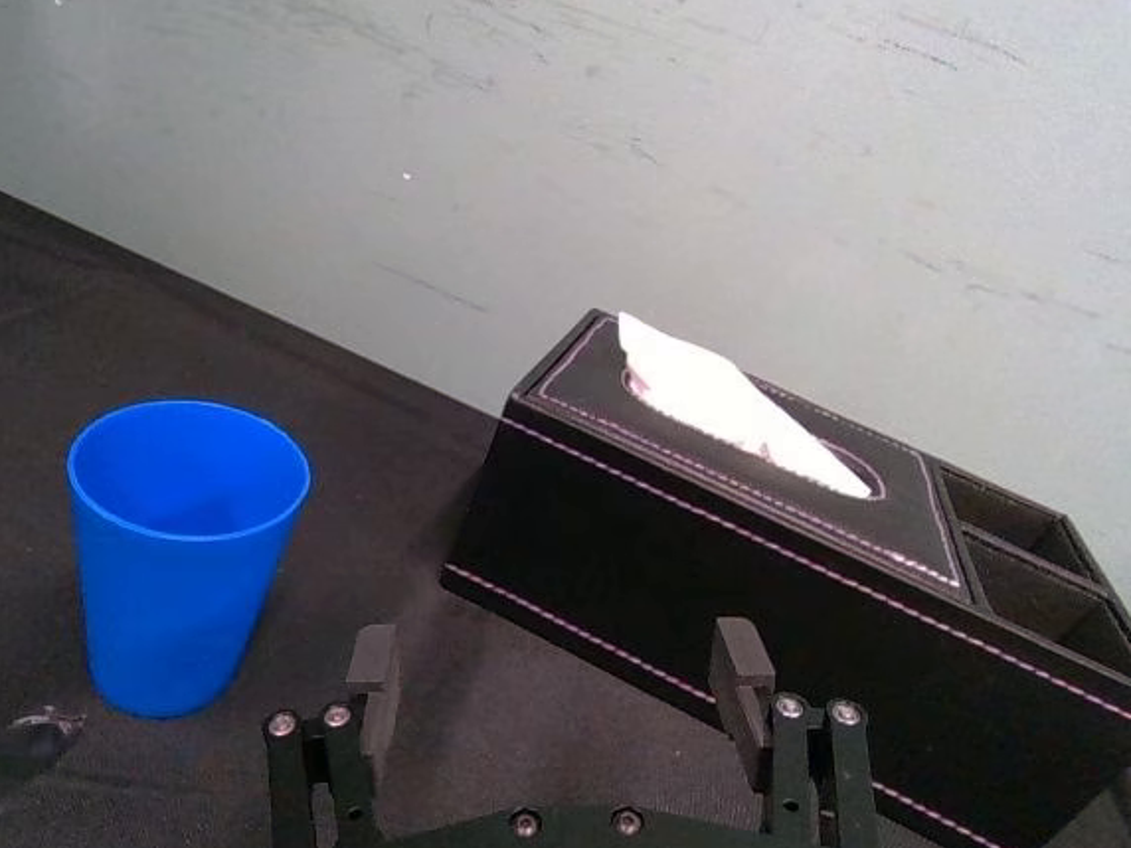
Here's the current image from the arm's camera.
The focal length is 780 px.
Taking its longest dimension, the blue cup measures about 3.7 inches.
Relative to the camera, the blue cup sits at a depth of 7.6 inches.
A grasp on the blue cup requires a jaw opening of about 2.1 inches.
